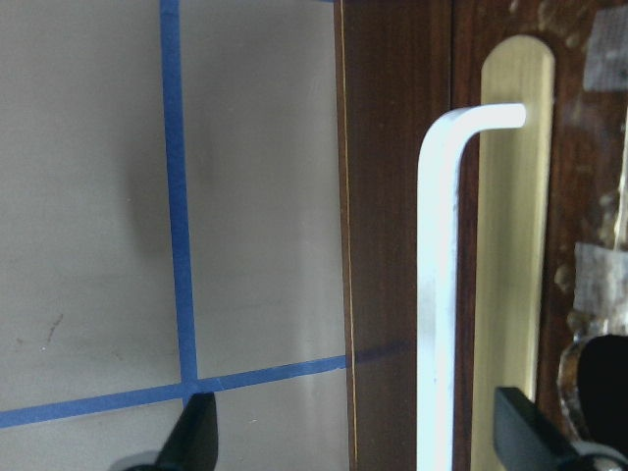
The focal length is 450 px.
Input: How much up-down offset separates the white bar handle at (x=438, y=294) from the TCP's approach line in the tool frame? In centimetres, please.
Output: Up 4.0 centimeters
Input: Exercise: find the lateral displacement from the fingertips to the white bar handle at (x=438, y=294). In centimetres, please.
Output: Right 2.7 centimeters
Input: What distance separates the white bar handle at (x=438, y=294) from the camera? In centimetres, please.
Output: Approximately 14.8 centimeters
